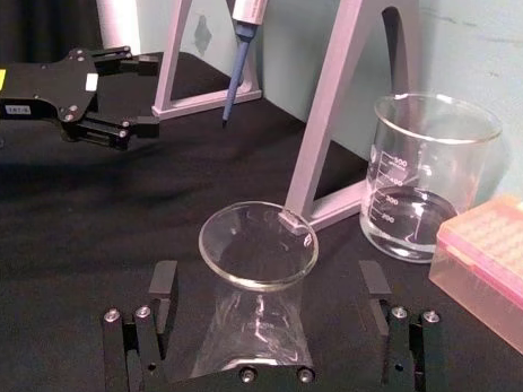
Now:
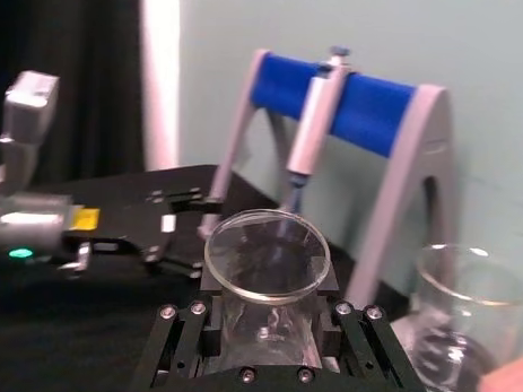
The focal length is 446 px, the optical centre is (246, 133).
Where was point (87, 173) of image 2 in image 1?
hidden
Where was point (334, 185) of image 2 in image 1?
[296, 54]
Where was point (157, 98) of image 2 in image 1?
out of view
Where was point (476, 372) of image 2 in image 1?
[436, 223]
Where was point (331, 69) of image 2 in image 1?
out of view
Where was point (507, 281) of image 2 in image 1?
[475, 125]
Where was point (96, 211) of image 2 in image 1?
[3, 71]
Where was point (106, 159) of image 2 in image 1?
[60, 55]
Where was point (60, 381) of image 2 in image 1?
out of view
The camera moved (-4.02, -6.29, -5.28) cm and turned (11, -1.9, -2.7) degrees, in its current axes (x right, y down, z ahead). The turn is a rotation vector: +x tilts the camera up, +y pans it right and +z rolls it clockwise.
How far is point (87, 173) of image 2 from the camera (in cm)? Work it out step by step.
In image 1: hidden, so can't triangulate
Depth ≈ 107.7 cm
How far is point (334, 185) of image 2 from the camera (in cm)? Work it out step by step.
In image 1: (296, 54)
Lens distortion: small
With the camera's turn undone = (296, 54) rotated by (-11, 1.9, 2.7) degrees = (312, 143)
Parallax in y = 143 - 185 = -42 px
Pixels from centre = 143 - 133 = 10 px
Depth = (focal length × move down - pixels from centre × move ahead) / parallax = (446 × (-6.29) - 10 × (-5.28)) / (-42) = (-2805.34 - (-52.8)) / (-42) = -2752.54 / (-42) = 65.5 cm
